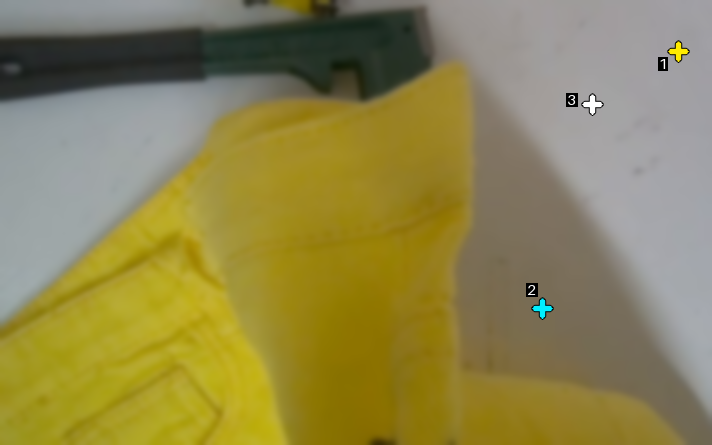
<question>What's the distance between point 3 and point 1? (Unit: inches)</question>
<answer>3.0 in.</answer>
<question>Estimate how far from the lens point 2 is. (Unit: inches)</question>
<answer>11.4 in.</answer>
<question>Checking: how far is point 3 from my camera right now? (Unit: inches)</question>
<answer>11.5 in.</answer>
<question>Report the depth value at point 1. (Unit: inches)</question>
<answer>11.9 in.</answer>
